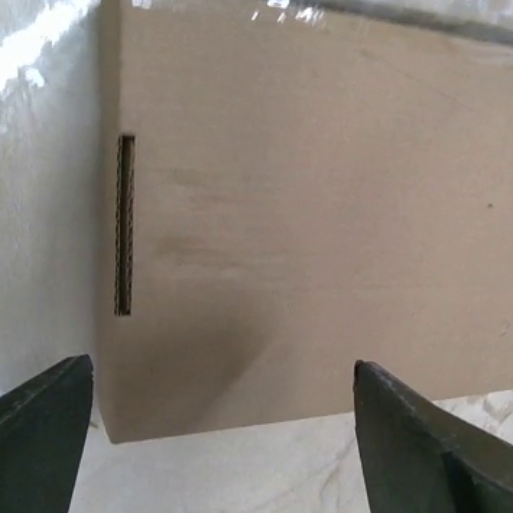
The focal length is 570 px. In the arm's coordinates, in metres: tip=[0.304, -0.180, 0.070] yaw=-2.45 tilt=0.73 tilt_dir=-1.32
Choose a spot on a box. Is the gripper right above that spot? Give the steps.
Box: at (344, 179)
Going straight down, the gripper lands at: (196, 345)
Gap right in the picture ≈ 0.048 m
Gap up in the picture ≈ 0.049 m
Picture right, in the arm's axes = (cos(yaw), sin(yaw)) = (cos(-2.45), sin(-2.45)) = (-0.770, -0.638)
Picture up, in the arm's axes = (-sin(yaw), cos(yaw)) = (0.638, -0.770)
Move = gap right × picture right + gap up × picture up = 0.048 × (-0.770, -0.638) + 0.049 × (0.638, -0.770) = (-0.006, -0.068) m
Target = tip + move = (0.304, -0.180) + (-0.006, -0.068) = (0.298, -0.248) m
Length of the move = √((-0.006)² + (-0.068)²) = 0.068 m
Lined up (within 0.02 m)? 0.068 ≥ 0.02, so no
